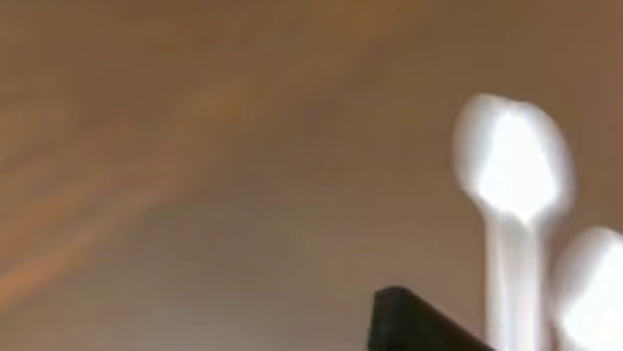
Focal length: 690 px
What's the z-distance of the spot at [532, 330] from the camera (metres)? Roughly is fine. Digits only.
0.41
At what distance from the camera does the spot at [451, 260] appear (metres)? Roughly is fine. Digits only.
0.41
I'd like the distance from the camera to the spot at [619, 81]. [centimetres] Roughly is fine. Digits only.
41
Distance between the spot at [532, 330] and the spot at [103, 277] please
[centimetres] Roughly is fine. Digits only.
23
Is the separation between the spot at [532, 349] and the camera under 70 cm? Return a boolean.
true
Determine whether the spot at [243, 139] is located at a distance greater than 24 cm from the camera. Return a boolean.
true
